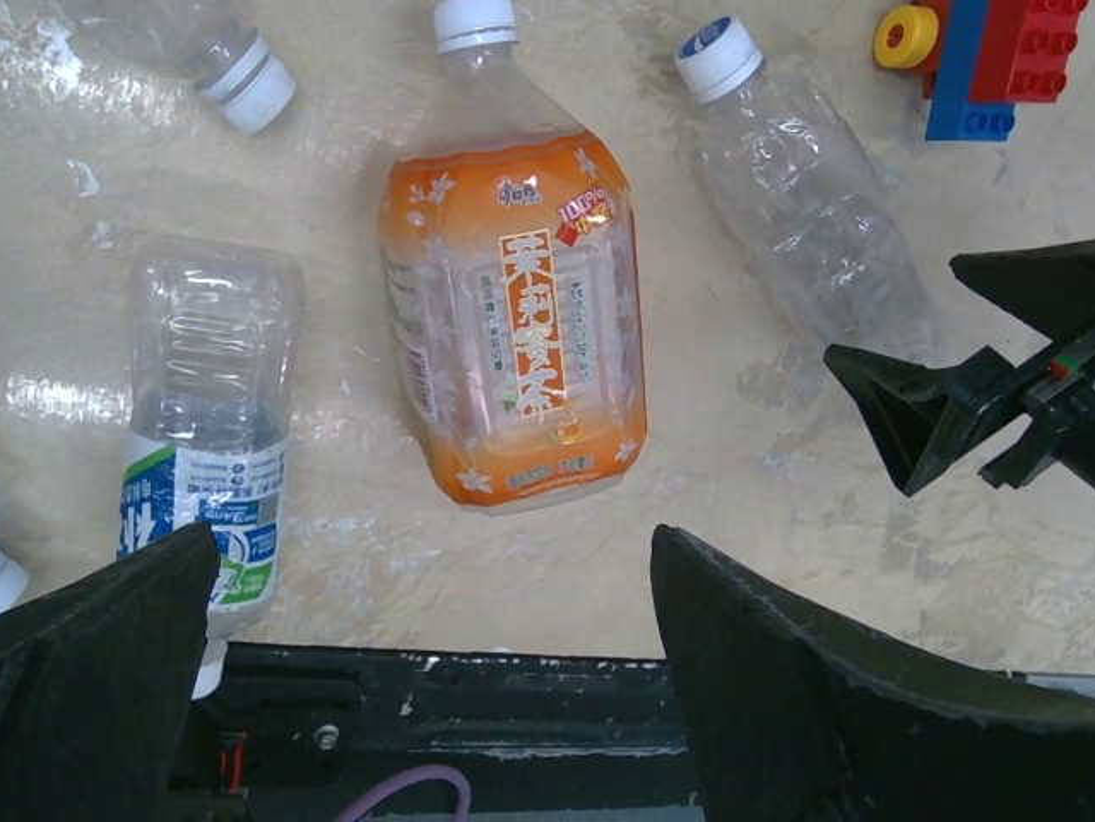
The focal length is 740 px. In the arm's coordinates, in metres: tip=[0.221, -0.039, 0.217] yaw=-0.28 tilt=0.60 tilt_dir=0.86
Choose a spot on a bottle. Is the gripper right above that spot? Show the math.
Bottle: pixel (505, 201)
Spot straight below the gripper: (330, 338)
Offset right in the image ~ 0.058 m
Offset up in the image ~ 0.062 m
Image right, in the arm's axes = (cos(yaw), sin(yaw)) = (cos(-0.28), sin(-0.28)) = (0.961, -0.276)
Image up, in the arm's axes = (-sin(yaw), cos(yaw)) = (0.276, 0.961)
Move = offset right * image right + offset up * image up = 0.058 * (0.961, -0.276) + 0.062 * (0.276, 0.961) = (0.073, 0.044) m
Target = tip + move = (0.221, -0.039) + (0.073, 0.044) = (0.294, 0.005) m
Length of the move = sqrt(0.073**2 + 0.044**2) = 0.085 m
Lined up (within 0.02 m)? 0.085 >= 0.02, so no
